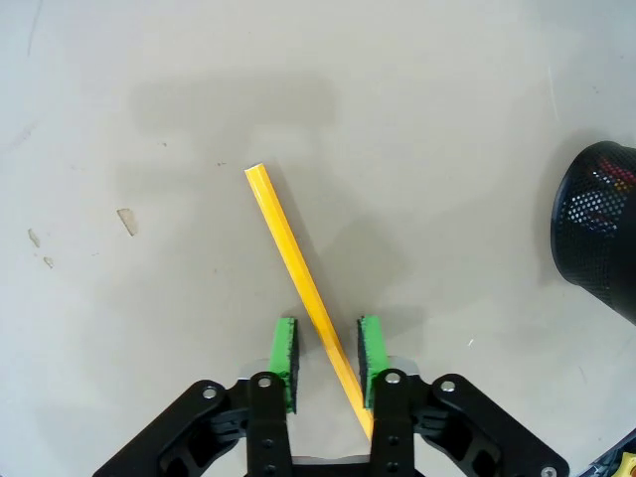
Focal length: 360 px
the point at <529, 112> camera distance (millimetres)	132
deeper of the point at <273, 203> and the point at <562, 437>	point at <562, 437>
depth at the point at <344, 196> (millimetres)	140
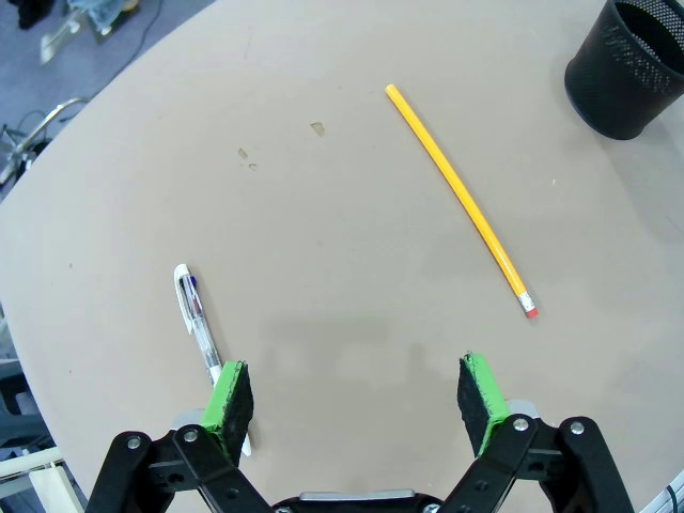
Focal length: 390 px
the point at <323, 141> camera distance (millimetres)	264
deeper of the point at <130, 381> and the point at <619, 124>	point at <130, 381>
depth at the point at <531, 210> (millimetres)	237
